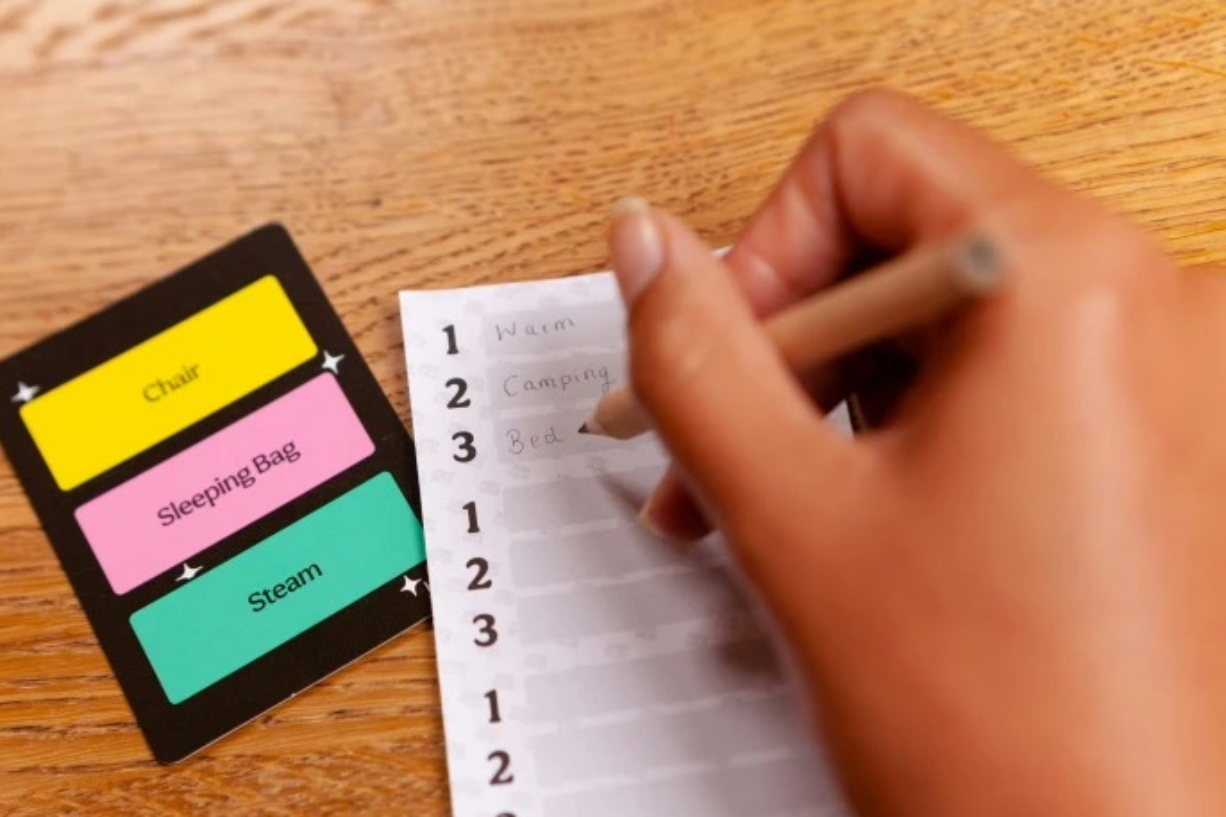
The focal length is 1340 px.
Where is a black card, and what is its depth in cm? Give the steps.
Pixel: (220, 488)
Endpoints: (161, 285), (274, 703)
Size in the image = sqrt((274 - 161)^2 + (703 - 285)^2) = 433 px
Physical size ≈ 8.8 cm
Depth = focal length * physical size / size in the image = 1340 * 8.8 / 433 = 27.2 cm
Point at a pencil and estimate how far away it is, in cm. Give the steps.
Pixel: (853, 315)
Endpoints: (581, 429), (999, 254)
Size in the image = sqrt((999 - 581)^2 + (429 - 254)^2) = 453 px
Physical size ≈ 6.4 cm
Depth = focal length * physical size / size in the image = 1340 * 6.4 / 453 = 18.9 cm
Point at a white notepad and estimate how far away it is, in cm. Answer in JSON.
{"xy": [583, 612], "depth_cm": 25.8}
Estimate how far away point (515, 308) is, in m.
0.28
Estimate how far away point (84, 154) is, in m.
0.30
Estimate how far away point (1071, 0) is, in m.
0.29
